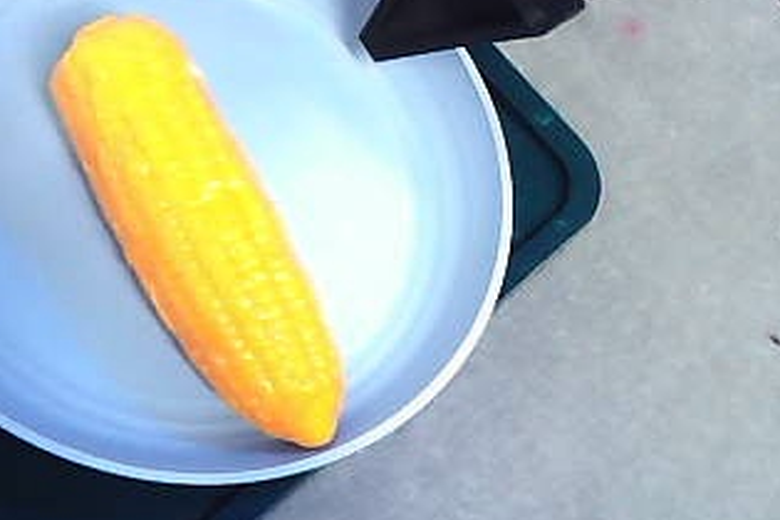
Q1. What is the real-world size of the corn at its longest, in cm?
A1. 14.5 cm

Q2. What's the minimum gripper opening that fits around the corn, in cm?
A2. 4.7 cm

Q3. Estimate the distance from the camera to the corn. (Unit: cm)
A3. 32.5 cm

